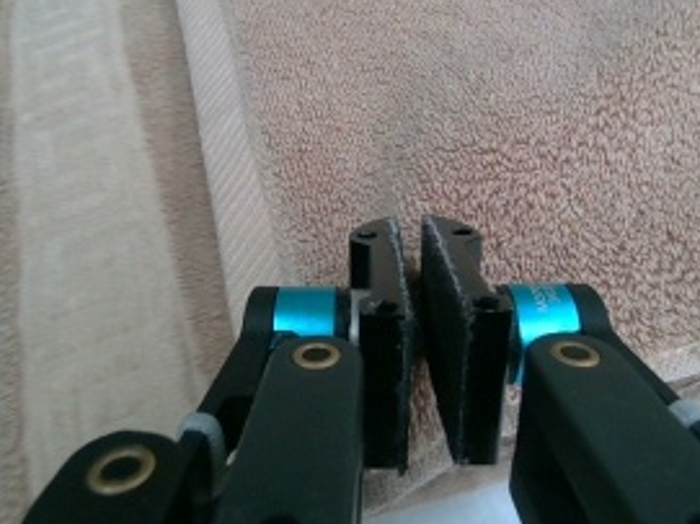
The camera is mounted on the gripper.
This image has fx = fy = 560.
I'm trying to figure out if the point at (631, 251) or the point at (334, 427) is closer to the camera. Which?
point at (334, 427)
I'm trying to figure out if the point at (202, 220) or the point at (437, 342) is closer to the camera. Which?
point at (437, 342)
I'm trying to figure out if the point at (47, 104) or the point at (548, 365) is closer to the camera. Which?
point at (548, 365)
